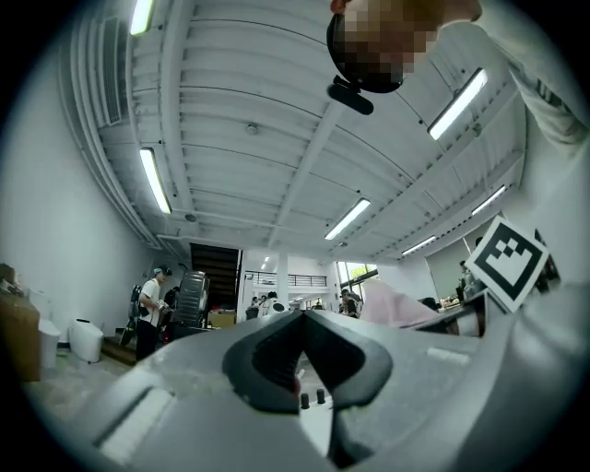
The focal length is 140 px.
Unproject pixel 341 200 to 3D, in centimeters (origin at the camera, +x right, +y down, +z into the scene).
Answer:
(73.6, -68.1, 235.9)

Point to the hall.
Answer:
(148,312)

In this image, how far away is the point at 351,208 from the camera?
213.9 centimetres

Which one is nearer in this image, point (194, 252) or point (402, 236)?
point (194, 252)

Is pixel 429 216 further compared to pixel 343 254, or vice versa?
pixel 343 254

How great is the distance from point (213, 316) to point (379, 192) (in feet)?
12.215

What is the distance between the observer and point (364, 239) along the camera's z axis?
3622 millimetres

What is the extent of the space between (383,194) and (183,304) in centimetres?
439.0

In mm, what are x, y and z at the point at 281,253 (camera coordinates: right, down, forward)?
(-449, 348, 3414)

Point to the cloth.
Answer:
[401,309]

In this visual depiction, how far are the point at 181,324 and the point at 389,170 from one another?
4.022 meters

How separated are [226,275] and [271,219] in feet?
7.190

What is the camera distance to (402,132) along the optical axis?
1273 mm

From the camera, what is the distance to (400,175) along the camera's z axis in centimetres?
185.9

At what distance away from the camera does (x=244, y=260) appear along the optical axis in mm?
3314

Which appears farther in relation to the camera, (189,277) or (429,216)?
(429,216)

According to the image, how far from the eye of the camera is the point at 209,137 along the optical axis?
1.272 meters

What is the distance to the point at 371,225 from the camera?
9.216ft

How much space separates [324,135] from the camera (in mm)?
1268
